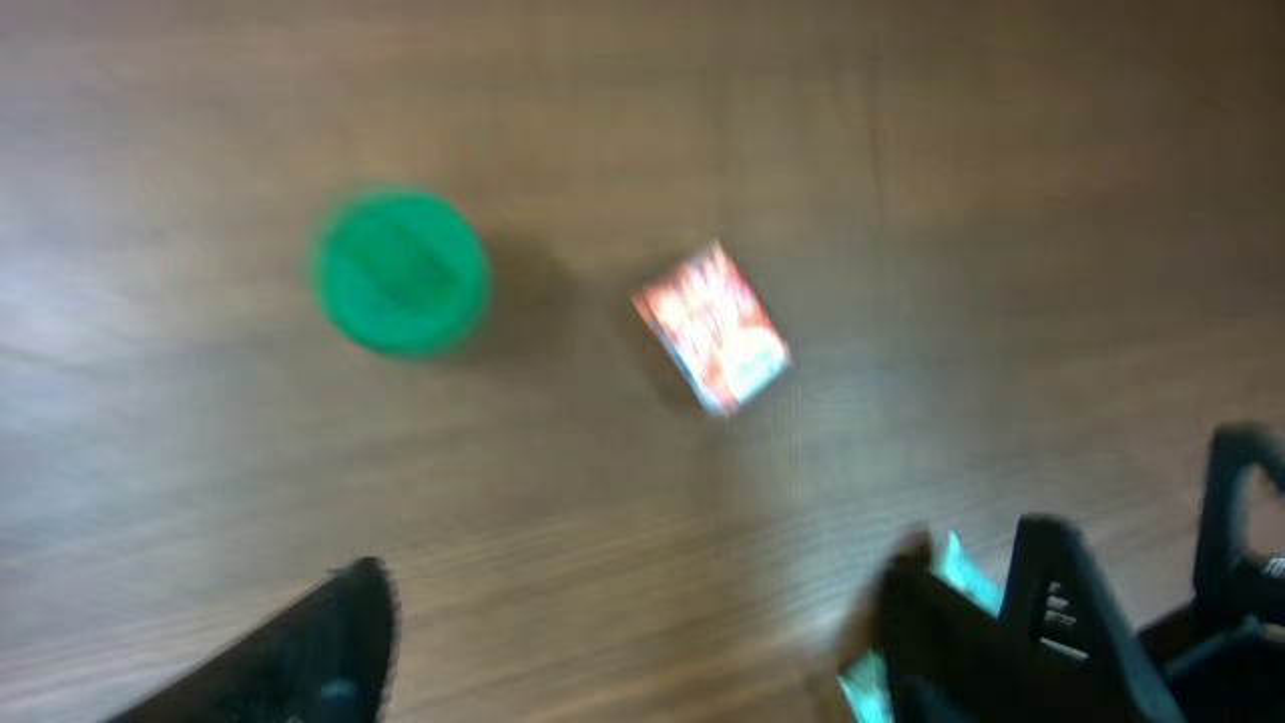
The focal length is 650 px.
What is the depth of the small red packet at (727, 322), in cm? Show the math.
Real size: about 5.5 cm
Edges: (674, 360), (757, 302)
Size in the image = sqrt((757 - 674)^2 + (360 - 302)^2) = 101 px
Depth = focal length * real size / size in the image = 650 * 5.5 / 101 = 35.4 cm
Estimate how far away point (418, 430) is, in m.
0.33
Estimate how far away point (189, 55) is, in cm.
32.0
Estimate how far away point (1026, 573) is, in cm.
20.9
